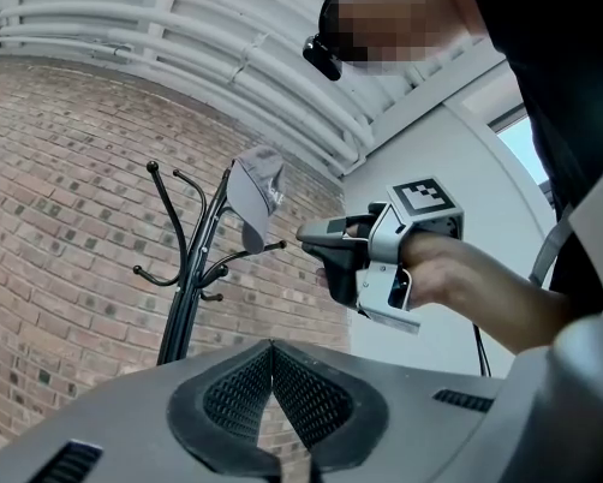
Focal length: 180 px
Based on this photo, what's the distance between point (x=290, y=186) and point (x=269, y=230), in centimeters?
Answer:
40.1 cm
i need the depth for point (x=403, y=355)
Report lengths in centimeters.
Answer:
80.0 cm
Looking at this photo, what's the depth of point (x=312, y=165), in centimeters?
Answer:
148.0 cm
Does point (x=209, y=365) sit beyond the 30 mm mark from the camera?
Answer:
yes
